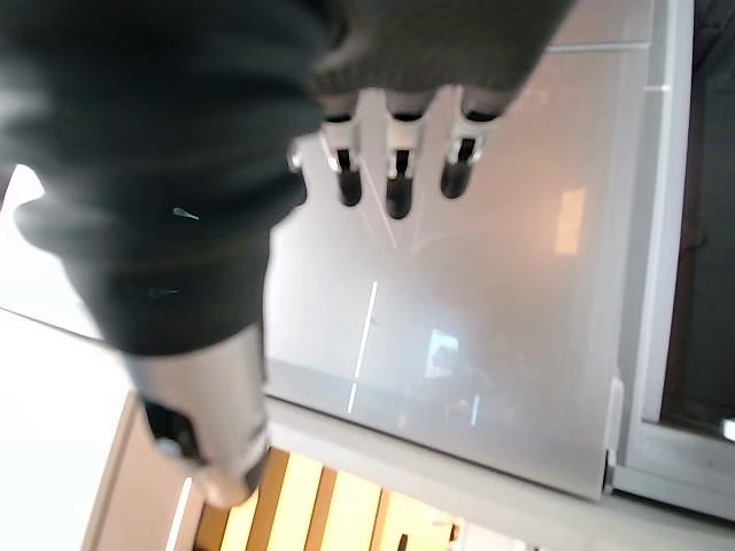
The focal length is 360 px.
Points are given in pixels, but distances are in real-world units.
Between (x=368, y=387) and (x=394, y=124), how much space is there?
309 millimetres

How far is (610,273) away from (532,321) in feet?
0.28

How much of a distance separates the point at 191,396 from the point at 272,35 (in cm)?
6.7

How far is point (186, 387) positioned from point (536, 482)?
355 mm

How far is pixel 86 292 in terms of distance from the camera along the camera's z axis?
6.4cm

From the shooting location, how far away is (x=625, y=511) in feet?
0.98

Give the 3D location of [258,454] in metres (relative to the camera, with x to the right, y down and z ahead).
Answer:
(-0.024, 0.042, 0.094)

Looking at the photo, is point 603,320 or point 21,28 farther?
point 603,320

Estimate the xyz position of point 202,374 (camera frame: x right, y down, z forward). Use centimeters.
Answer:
(-3.0, 1.7, 7.4)

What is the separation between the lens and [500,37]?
0.07 metres

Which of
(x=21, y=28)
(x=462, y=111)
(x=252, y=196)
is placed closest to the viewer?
(x=21, y=28)

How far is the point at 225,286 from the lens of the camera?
6.7 cm

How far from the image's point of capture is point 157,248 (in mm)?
59

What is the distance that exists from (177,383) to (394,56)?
0.08 meters

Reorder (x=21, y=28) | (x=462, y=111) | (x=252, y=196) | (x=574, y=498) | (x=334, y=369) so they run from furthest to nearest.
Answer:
(x=334, y=369)
(x=574, y=498)
(x=462, y=111)
(x=252, y=196)
(x=21, y=28)

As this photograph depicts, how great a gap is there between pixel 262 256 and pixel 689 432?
442 mm

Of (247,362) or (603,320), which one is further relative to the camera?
(603,320)

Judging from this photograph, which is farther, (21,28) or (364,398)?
(364,398)

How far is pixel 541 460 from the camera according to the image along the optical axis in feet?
1.10

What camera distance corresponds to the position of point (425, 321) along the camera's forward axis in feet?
1.33

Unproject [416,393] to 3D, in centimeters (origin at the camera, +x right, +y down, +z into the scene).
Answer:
(7.1, 10.7, 39.0)

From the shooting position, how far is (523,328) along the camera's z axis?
14.65 inches

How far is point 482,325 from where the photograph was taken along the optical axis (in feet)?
1.26
